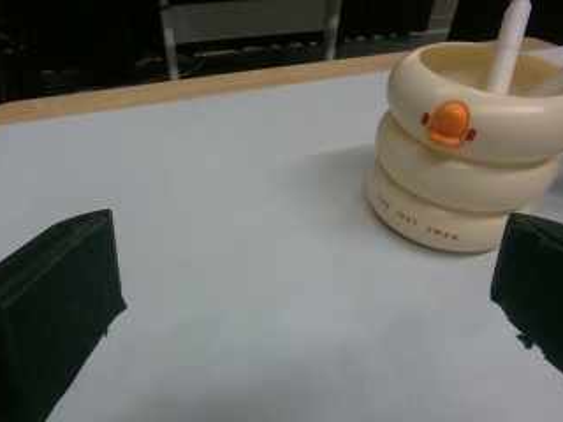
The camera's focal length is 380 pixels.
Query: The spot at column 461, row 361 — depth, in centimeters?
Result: Approx. 18.5 cm
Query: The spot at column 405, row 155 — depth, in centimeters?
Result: Approx. 21.2 cm
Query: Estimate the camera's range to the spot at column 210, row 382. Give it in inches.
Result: Approx. 6.7 in
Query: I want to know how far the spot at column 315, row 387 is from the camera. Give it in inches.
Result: Approx. 6.8 in
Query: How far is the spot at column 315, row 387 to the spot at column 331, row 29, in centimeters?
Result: Approx. 183.9 cm
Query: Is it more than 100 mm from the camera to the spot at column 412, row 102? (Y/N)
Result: Y
